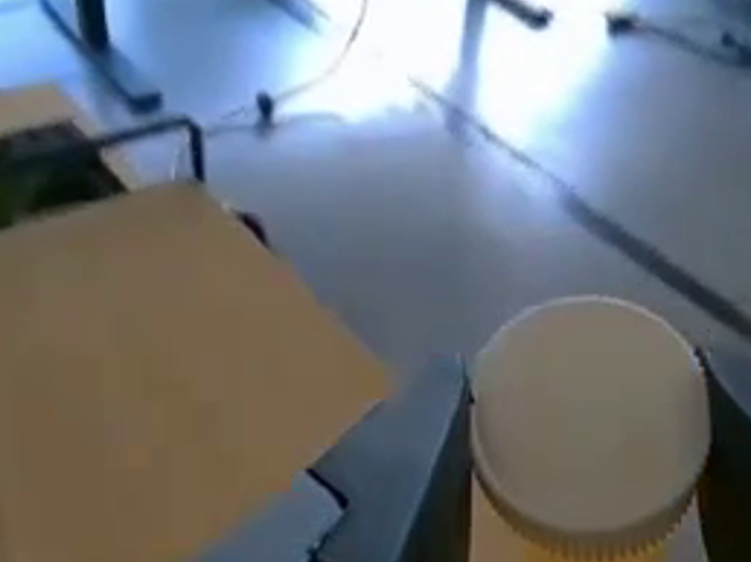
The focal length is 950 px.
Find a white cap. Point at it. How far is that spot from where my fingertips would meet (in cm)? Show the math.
Where the fingertips would meet: pixel (588, 386), depth ~ 10.9 cm
White cap: pixel (589, 403), depth ~ 9.6 cm
Ahead = object depth - fingertip depth = 9.6 - 10.9 = -1.3 cm
Right of the fingertips ~ -0.1 cm
Down from the fingertips ~ -0.1 cm
Straight-line distance = sqrt(ahead**2 + right**2 + down**2) = sqrt((-1.3)**2 + (-0.1)**2 + (-0.1)**2) = 1.3 cm
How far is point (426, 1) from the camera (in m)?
3.21
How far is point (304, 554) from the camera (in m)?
0.06
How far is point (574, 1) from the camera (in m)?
3.36
